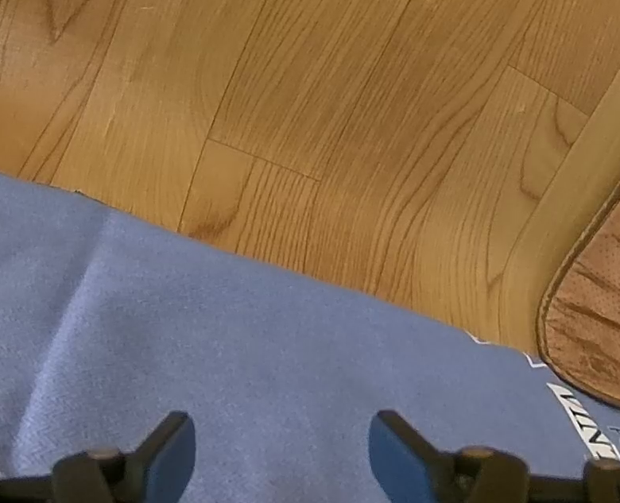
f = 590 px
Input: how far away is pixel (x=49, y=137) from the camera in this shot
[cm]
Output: 36.4 cm
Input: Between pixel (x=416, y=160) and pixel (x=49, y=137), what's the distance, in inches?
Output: 10.4 in
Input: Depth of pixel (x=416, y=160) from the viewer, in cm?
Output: 44.1 cm
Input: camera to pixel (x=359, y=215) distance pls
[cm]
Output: 44.3 cm
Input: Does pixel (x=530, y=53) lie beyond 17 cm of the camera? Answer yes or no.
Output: Yes
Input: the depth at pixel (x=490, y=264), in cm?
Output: 48.1 cm
